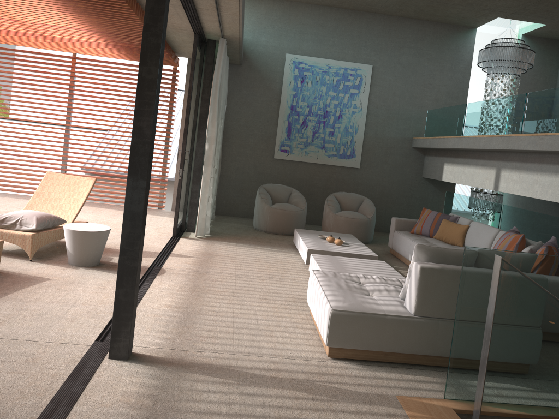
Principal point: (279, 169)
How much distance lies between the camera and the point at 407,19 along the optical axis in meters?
9.55

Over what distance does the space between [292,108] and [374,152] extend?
73.2 inches

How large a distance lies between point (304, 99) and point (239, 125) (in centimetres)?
137

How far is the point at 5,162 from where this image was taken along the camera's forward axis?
360 inches

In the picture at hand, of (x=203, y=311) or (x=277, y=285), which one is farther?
(x=277, y=285)

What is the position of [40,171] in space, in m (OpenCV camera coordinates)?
(-4.55, 0.04, 9.20)

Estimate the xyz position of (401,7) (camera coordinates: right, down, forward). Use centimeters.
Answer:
(227, -300, 897)

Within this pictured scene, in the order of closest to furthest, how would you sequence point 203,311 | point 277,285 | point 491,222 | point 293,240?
point 203,311, point 277,285, point 293,240, point 491,222

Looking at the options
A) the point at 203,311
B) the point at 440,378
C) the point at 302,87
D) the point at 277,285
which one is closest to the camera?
the point at 440,378

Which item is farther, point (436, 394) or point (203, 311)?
point (203, 311)

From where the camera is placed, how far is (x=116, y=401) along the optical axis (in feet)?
8.45

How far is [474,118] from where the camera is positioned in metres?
7.65

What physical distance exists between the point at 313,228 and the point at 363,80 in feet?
10.1

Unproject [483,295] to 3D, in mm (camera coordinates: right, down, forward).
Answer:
(1281, 796, 3024)

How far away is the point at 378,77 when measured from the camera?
956cm

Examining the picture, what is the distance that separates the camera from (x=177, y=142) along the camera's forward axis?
13980mm

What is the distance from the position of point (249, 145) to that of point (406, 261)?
12.9ft

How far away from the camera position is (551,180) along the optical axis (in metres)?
5.74

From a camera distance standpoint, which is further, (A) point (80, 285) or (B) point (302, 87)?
(B) point (302, 87)

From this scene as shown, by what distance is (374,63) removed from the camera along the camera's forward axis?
954 cm

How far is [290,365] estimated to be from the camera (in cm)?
326

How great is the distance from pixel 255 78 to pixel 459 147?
4.00 meters

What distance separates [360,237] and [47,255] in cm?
482
